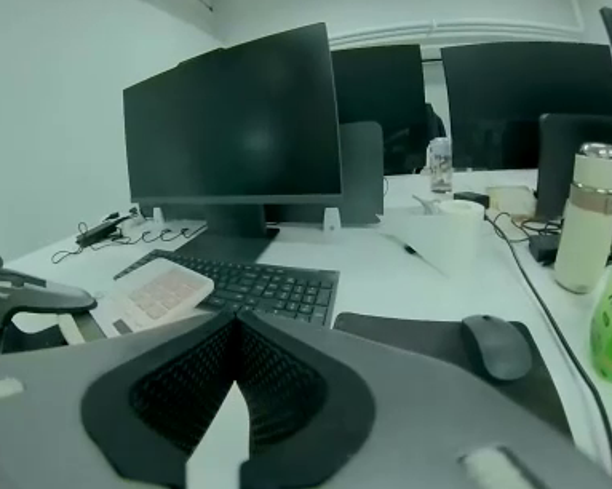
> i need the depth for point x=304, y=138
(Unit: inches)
~15 in.
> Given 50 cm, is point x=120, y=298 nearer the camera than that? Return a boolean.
True
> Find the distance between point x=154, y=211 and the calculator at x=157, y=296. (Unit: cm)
~61 cm.
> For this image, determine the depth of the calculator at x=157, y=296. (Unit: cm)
~21 cm.
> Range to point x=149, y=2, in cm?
~115 cm.
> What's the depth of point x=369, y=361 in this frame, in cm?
~8 cm.
